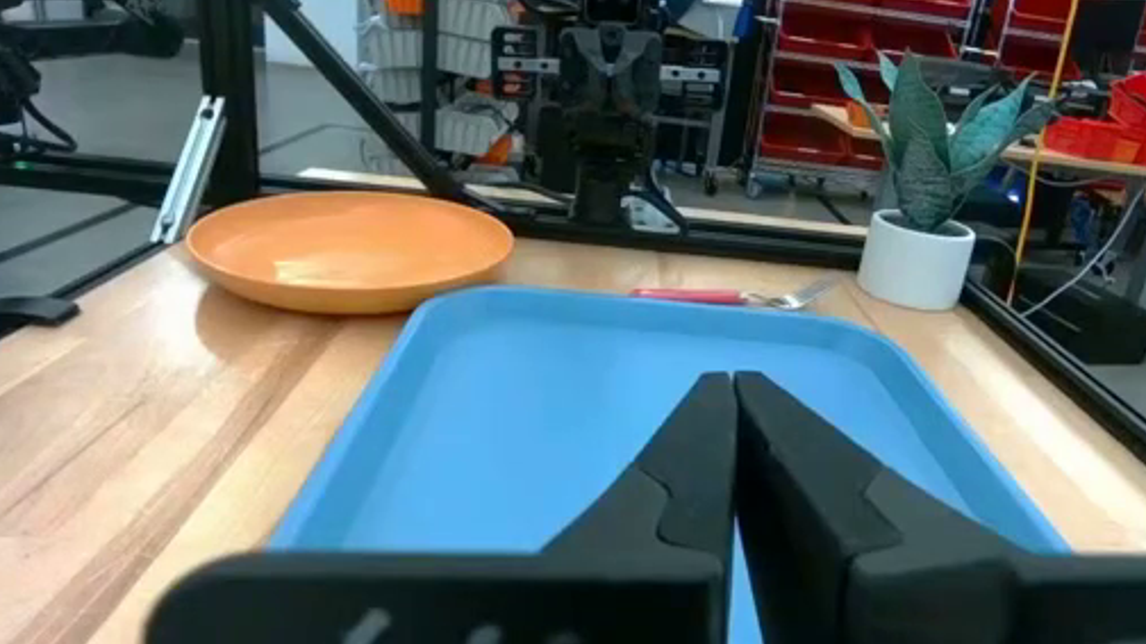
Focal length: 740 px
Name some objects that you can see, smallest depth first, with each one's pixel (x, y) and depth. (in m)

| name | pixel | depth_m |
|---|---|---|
| orange plate | [319, 251] | 0.615 |
| potted plant | [917, 256] | 0.651 |
| red storage bin | [810, 32] | 3.626 |
| red storage bin | [892, 39] | 3.639 |
| red storage bin | [1024, 58] | 3.654 |
| red storage bin | [799, 85] | 3.738 |
| red storage bin | [808, 139] | 4.077 |

